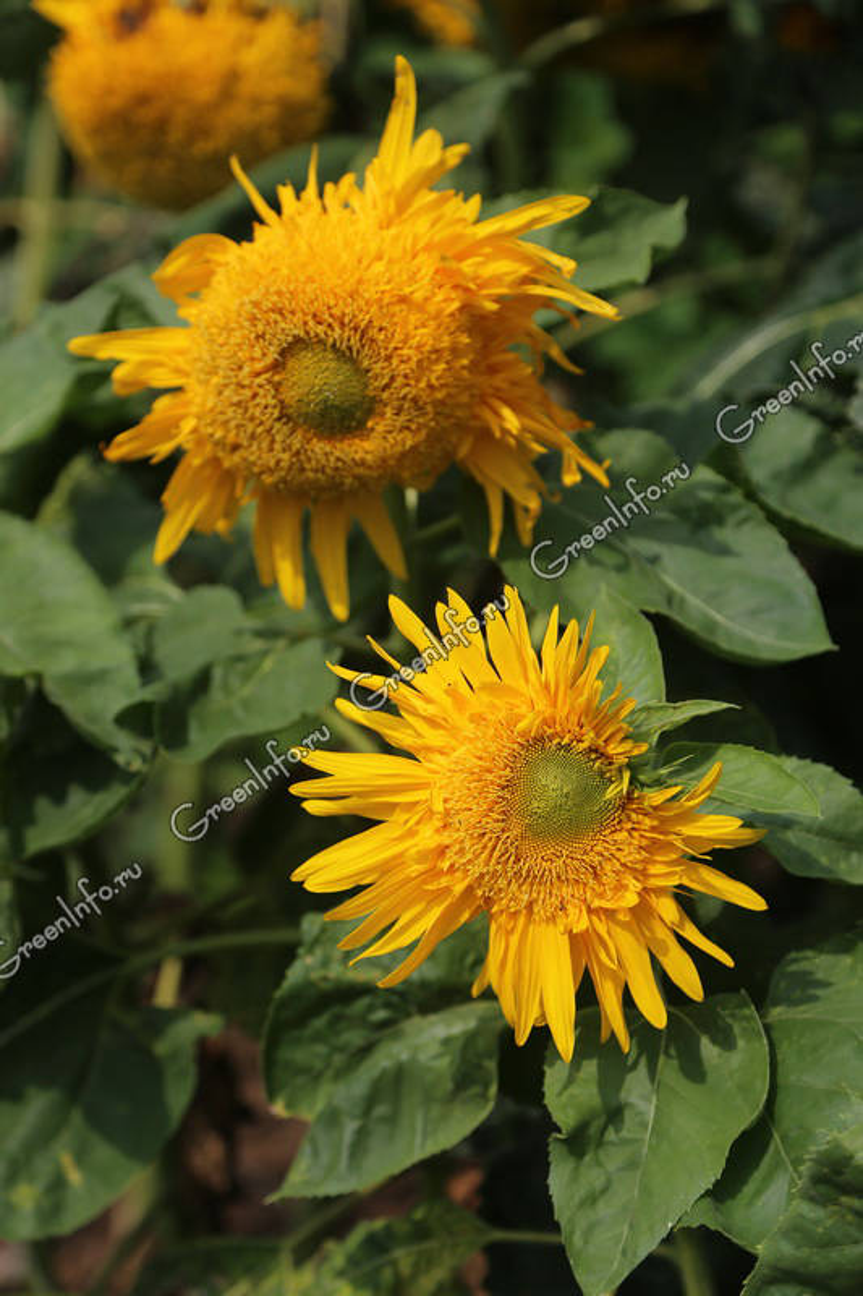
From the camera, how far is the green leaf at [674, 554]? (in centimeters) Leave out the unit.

63.4

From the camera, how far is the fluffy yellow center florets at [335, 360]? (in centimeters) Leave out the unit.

58.8

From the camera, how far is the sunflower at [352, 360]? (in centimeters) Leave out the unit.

58.7

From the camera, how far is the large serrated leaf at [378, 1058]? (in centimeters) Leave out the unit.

62.3

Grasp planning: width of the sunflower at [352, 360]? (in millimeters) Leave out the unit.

136

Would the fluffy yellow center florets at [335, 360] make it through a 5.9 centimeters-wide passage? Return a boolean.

false

